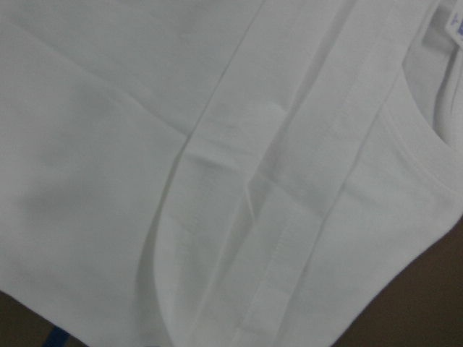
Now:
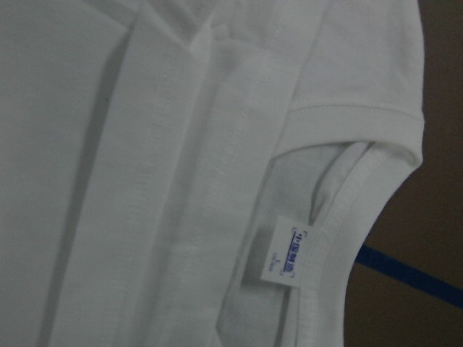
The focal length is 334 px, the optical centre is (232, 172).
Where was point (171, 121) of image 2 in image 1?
out of view
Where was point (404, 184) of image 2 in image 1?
out of view
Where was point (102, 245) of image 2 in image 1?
[350, 16]
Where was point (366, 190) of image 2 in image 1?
out of view
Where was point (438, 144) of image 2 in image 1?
out of view
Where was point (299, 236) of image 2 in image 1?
out of view
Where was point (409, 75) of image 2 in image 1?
out of view
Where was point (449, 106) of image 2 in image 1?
out of view
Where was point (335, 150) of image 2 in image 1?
out of view
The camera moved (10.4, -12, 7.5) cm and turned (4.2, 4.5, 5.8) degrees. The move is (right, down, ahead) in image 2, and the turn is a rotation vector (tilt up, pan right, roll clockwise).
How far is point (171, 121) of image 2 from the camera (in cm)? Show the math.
Same point in image 1: out of view, so can't triangulate
Depth ≈ 15.8 cm
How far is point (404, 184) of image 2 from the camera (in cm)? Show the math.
Same point in image 1: out of view, so can't triangulate
Depth ≈ 18.5 cm
